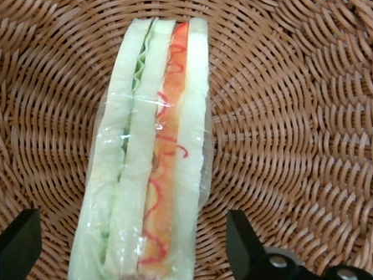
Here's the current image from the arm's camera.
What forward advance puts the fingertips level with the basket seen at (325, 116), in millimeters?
62 millimeters

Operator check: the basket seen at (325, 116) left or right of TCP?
right

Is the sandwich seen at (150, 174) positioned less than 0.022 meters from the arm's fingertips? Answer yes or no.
no

